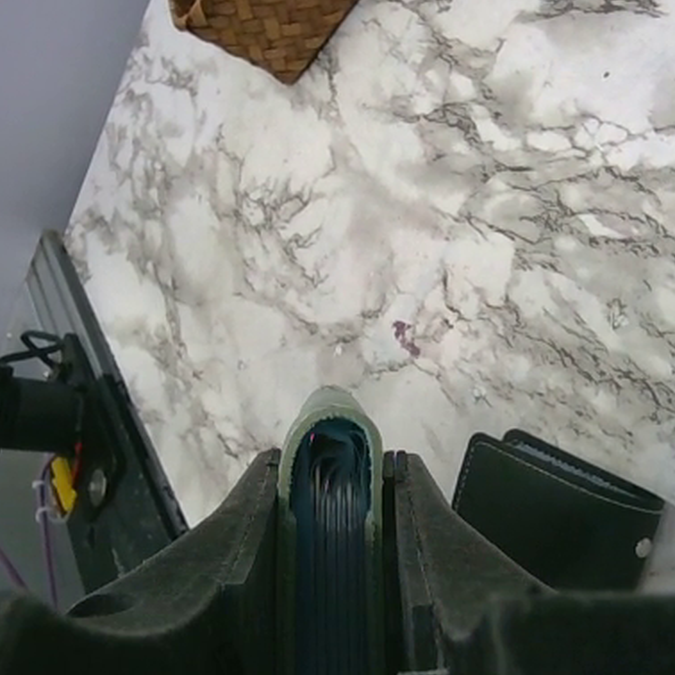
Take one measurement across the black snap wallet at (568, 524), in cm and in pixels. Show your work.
Actual span ≈ 7.6 cm
Opposite edges: (459, 472), (644, 560)
Apparent span = sqrt((644 - 459)^2 + (560 - 472)^2) = 205 px
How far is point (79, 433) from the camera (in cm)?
60.5
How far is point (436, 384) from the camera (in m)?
0.322
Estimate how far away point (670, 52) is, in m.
0.258
